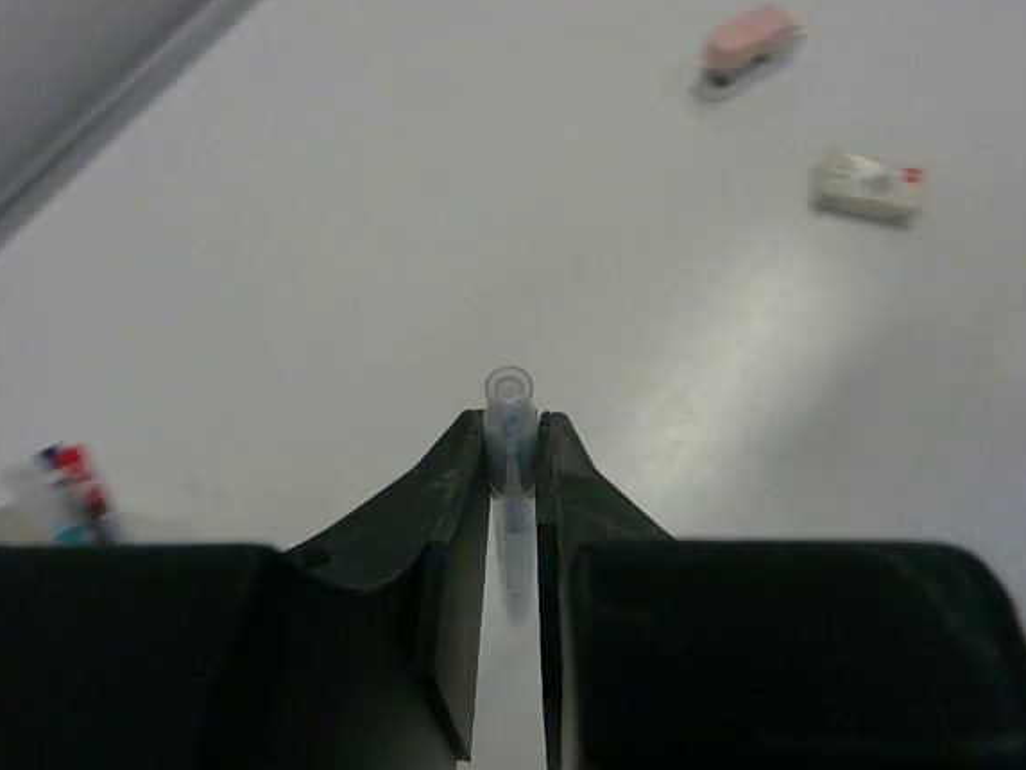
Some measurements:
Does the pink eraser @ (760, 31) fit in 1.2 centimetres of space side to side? no
